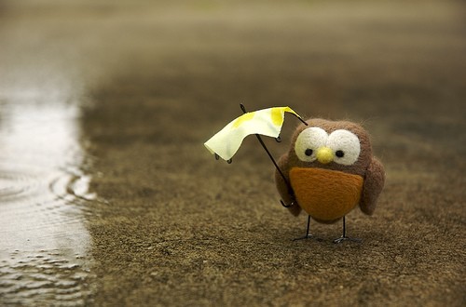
### In this picture, how far from the camera is the yellow paper umbrella located at [247, 128]? Give it in cm.
The camera depth at the yellow paper umbrella located at [247, 128] is 57.9 cm.

### In this picture, how far from the camera is the brown felt body located at [331, 179]? Give it in cm.
The camera depth at the brown felt body located at [331, 179] is 59.9 cm.

### In this picture, how far from the camera is the spot at [253, 200]? Give it in cm.
The camera depth at the spot at [253, 200] is 74.3 cm.

### In this picture, how far from the camera is the spot at [7, 260]? Give it in cm.
The camera depth at the spot at [7, 260] is 59.5 cm.

